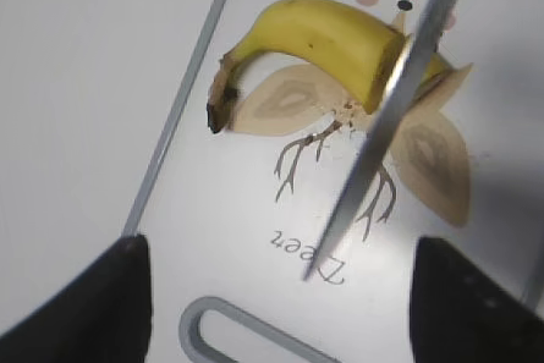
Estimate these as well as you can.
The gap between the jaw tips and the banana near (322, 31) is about twenty-one centimetres.
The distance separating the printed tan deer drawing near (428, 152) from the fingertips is twenty-two centimetres.
